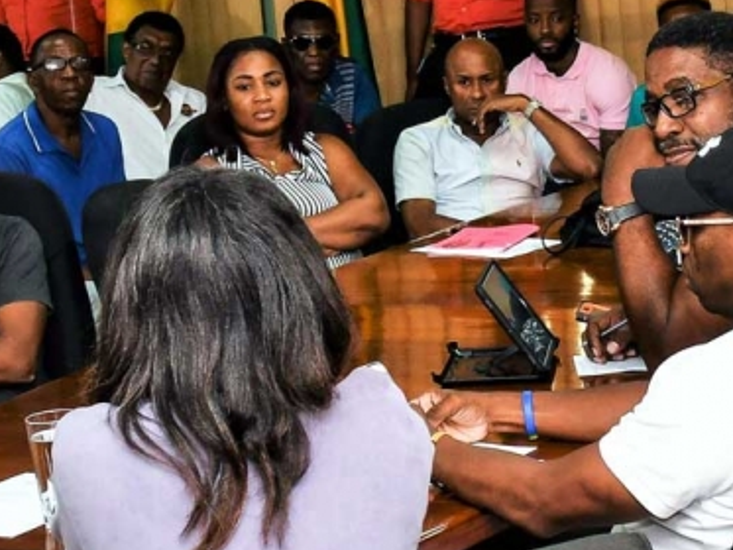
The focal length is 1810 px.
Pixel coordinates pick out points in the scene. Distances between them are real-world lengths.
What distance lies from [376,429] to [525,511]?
0.51 metres

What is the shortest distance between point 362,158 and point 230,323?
4.18m

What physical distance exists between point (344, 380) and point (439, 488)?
591mm

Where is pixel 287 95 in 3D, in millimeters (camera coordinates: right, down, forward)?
(-222, -505, 5101)

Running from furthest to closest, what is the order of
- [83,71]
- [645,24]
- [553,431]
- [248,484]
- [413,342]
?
[645,24], [83,71], [413,342], [553,431], [248,484]

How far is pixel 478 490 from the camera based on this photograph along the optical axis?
242cm

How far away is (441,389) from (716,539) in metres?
0.76

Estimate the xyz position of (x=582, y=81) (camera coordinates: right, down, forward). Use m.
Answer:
(0.86, -0.77, 7.35)

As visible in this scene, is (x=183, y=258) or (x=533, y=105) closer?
(x=183, y=258)

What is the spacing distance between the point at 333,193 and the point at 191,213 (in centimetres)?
317

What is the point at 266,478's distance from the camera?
6.04ft

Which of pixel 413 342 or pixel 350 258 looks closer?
pixel 413 342

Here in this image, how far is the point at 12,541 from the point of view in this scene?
2.41 m

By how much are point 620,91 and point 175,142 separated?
266 centimetres

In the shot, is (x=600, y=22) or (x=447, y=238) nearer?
(x=447, y=238)

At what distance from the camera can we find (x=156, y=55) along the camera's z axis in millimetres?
6723

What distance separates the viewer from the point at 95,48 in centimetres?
797

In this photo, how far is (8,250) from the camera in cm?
399

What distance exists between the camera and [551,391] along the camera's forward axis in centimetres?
285

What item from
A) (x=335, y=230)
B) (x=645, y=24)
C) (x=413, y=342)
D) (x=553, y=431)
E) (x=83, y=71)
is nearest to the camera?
(x=553, y=431)

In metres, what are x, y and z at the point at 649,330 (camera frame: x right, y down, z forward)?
(0.50, 0.10, 3.24)

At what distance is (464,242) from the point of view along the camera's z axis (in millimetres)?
4767

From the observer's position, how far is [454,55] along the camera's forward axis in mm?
5909
